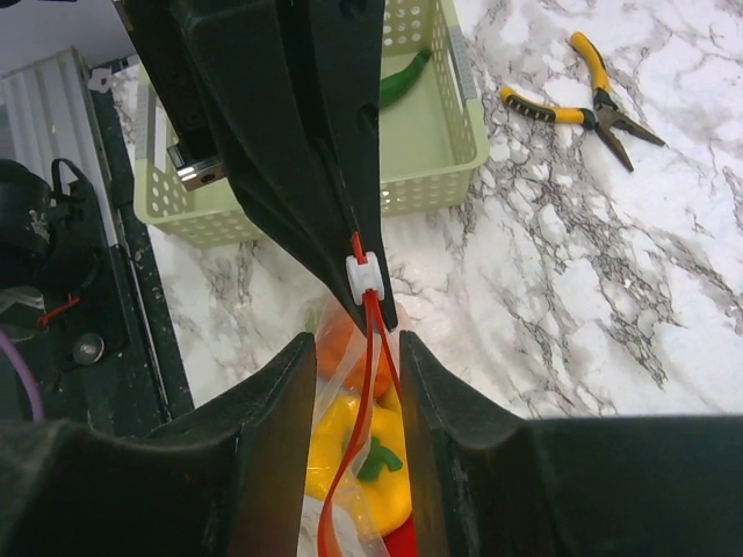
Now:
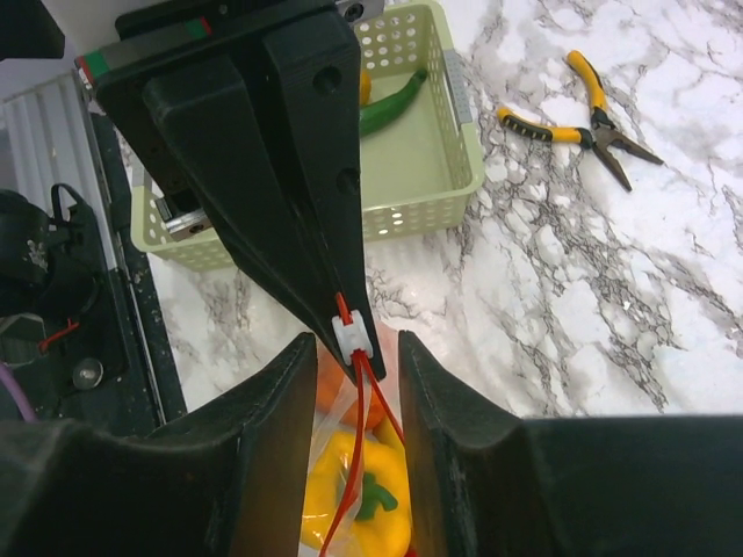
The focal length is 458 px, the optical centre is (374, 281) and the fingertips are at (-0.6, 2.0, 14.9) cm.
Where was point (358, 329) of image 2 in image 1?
[372, 270]
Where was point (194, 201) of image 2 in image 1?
[210, 143]
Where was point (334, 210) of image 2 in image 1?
[353, 148]
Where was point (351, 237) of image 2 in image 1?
[368, 177]
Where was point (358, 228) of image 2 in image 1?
[374, 169]
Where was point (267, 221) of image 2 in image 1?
[287, 155]
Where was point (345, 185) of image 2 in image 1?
[364, 123]
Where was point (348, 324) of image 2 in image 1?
[363, 264]
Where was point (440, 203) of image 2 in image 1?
[444, 179]
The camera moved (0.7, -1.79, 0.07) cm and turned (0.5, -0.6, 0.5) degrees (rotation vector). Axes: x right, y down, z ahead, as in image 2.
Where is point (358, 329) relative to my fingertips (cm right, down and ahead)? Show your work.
In image 1: (372, 270)
Lens distortion: small
With the camera's turn undone = (372, 270) rotated by (-0.5, 0.6, -0.5) degrees = (377, 274)
Shift in y = 274 − 329 = -55 px
Pixels from centre = 274 − 281 = -7 px
Depth = (focal length × move down − pixels from centre × move ahead) ÷ shift = (458 × (-1.79) − (-7) × 0.07) ÷ (-55) = (-819.82 − (-0.49)) ÷ (-55) = -819.33 ÷ (-55) = 14.9 cm
Right of the camera = (x − centre x) × depth ÷ focal length = (358 − 374) × 14.9 ÷ 458 = -0.5 cm
Down from the camera = (y − centre y) × depth ÷ focal length = (329 − 281) × 14.9 ÷ 458 = 1.6 cm
Offset = (right, down, depth) − fingertips = (-0.5, 1.6, 14.9) − (-0.6, 2.0, 14.9) = (0.1, -0.4, 0.0) cm
Between the fingers? yes
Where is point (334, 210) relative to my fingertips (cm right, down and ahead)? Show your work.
In image 1: (353, 148)
Lens distortion: small
With the camera's turn undone = (353, 148) rotated by (-0.5, 0.6, -0.5) degrees = (357, 153)
Shift in y = 153 − 210 = -57 px
Pixels from centre = 153 − 281 = -128 px
Depth = (focal length × move down − pixels from centre × move ahead) ÷ shift = (458 × (-1.79) − (-128) × 0.07) ÷ (-57) = (-819.82 − (-8.96)) ÷ (-57) = -810.86 ÷ (-57) = 14.2 cm
Right of the camera = (x − centre x) × depth ÷ focal length = (334 − 374) × 14.2 ÷ 458 = -1.2 cm
Down from the camera = (y − centre y) × depth ÷ focal length = (210 − 281) × 14.2 ÷ 458 = -2.2 cm
Offset = (right, down, depth) − fingertips = (-1.2, -2.2, 14.2) − (-0.6, 2.0, 14.9) = (-0.6, -4.2, -0.7) cm
Between the fingers? no
